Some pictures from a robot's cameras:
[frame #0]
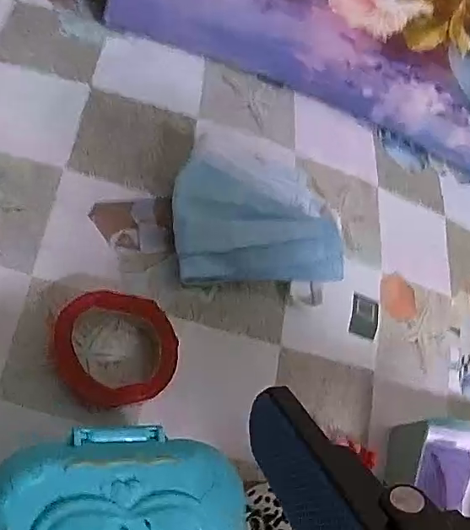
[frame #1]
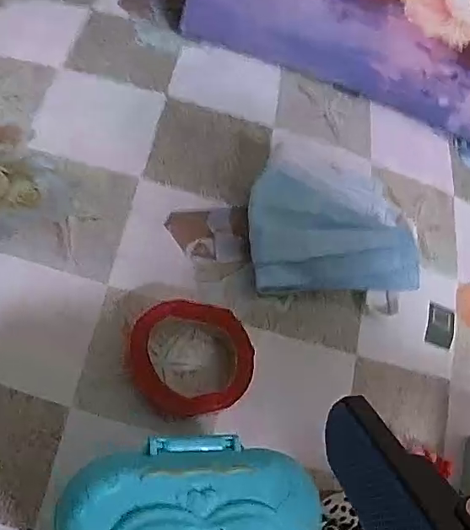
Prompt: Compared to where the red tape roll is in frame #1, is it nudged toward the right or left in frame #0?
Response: left

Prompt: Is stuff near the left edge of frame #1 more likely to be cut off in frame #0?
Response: yes

